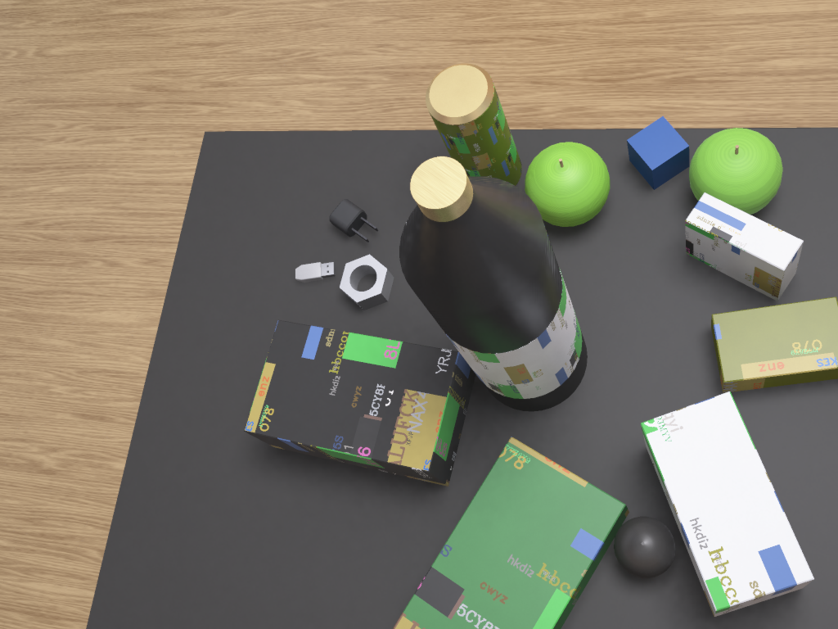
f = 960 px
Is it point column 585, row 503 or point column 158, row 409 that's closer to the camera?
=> The nearer one is point column 585, row 503.
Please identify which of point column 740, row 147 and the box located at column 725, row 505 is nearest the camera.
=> The box located at column 725, row 505, by the look of it.
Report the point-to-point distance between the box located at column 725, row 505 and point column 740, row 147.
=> Just about 27.1 centimeters.
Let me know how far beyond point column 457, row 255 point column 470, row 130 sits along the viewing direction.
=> Around 20.2 centimeters, I think.
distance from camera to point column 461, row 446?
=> Roughly 76.9 centimeters.
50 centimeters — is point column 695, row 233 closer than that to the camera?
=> No
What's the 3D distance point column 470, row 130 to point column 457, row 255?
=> Roughly 22.9 centimeters in a straight line.
